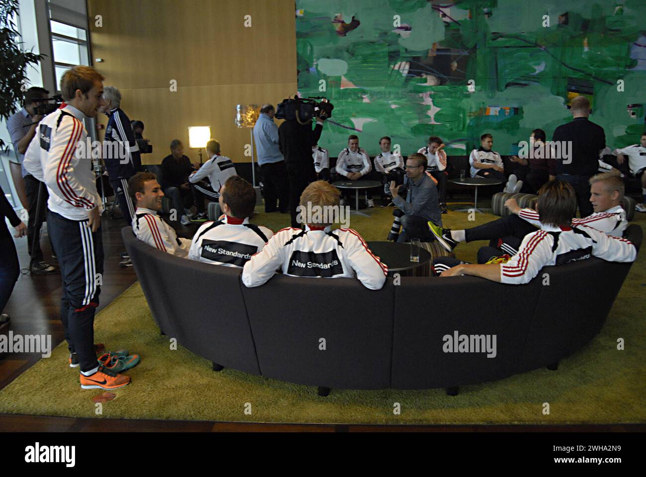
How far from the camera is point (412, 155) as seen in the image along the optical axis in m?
4.68

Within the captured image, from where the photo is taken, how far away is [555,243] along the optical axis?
2609 mm

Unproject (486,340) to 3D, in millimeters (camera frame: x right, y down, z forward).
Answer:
(798, 499, 2561)

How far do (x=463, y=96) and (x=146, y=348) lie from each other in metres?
7.26

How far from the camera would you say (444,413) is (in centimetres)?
260

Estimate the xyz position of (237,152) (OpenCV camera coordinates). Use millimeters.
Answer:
(-1559, -1577, 9578)

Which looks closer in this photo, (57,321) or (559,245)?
(559,245)

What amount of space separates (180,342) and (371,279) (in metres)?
1.42

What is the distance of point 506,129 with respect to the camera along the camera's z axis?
8.95 meters

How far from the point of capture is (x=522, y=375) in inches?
116

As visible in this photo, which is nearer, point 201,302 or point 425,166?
point 201,302

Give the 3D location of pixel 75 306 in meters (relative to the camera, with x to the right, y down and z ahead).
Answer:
(-1.29, 0.35, 2.74)

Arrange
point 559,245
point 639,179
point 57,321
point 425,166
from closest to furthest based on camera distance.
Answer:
1. point 559,245
2. point 57,321
3. point 425,166
4. point 639,179

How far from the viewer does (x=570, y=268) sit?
2555mm

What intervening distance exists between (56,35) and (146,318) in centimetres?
642

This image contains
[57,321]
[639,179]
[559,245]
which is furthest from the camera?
[639,179]

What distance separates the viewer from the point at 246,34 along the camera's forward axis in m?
9.18

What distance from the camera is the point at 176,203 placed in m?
7.17

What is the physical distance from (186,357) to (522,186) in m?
5.90

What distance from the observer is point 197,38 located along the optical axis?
926 centimetres

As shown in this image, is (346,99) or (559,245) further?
(346,99)

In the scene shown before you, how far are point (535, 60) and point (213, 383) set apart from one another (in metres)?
8.08

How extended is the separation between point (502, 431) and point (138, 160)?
3959 millimetres
